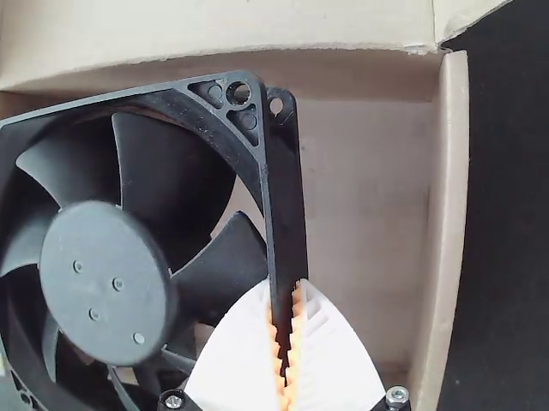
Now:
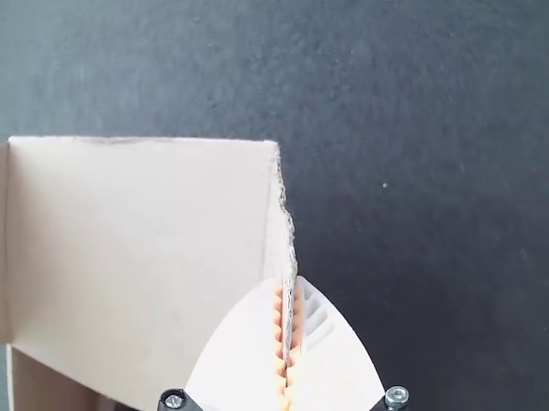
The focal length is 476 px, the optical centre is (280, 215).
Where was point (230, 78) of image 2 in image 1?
out of view
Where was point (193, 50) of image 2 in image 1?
out of view
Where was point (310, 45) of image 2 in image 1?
out of view
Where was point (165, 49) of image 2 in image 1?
out of view
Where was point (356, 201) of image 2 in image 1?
out of view
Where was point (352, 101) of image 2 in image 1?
out of view
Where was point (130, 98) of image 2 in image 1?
out of view
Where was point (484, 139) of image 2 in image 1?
out of view
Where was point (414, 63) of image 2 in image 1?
out of view
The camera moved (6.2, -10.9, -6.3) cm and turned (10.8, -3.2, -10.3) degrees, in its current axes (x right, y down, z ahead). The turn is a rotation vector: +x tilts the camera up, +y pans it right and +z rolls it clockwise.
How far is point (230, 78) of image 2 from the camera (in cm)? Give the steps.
In image 1: out of view, so can't triangulate
Depth by eye ≈ 31.2 cm
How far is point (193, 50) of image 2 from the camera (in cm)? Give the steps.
In image 1: out of view, so can't triangulate
Depth by eye ≈ 32.7 cm
